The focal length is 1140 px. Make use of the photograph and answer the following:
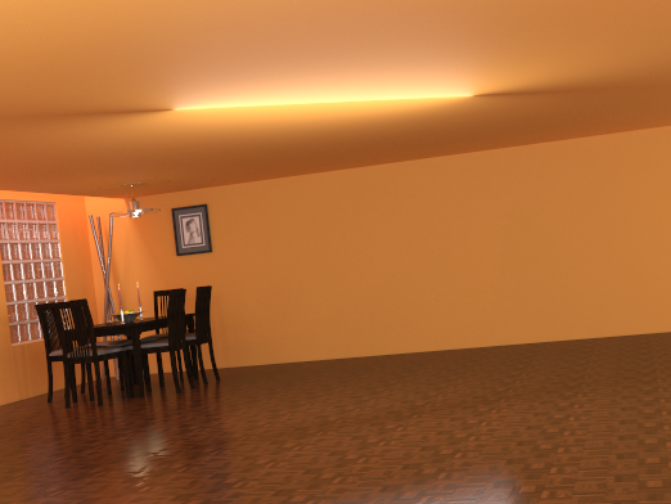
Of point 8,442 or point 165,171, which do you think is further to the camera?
point 165,171

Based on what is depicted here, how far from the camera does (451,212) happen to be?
33.5 feet

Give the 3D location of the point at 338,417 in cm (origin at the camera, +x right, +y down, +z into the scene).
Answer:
(2, 93, 638)

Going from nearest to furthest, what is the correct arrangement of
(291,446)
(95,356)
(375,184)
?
(291,446), (95,356), (375,184)

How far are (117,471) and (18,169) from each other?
3.01 meters

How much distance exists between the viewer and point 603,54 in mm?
5621

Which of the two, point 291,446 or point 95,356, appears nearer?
point 291,446

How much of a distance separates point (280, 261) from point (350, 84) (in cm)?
512

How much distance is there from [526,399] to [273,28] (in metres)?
3.02

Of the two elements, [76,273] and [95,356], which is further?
[76,273]

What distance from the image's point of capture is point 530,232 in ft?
33.0

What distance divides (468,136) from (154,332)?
3860mm

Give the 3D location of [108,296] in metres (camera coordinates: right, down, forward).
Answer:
(-2.16, 0.42, 10.76)

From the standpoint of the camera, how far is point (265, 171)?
979cm

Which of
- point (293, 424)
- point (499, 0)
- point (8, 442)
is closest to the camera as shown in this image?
point (499, 0)

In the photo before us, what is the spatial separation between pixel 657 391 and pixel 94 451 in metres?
3.02

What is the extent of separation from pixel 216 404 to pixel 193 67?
346 centimetres

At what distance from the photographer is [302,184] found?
1056 cm

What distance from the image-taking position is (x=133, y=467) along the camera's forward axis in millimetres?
5299

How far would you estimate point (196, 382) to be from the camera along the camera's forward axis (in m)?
9.51

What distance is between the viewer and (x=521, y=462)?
14.7ft

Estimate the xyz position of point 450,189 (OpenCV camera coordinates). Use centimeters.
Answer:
(101, -54, 1022)

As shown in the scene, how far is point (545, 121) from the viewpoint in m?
8.33
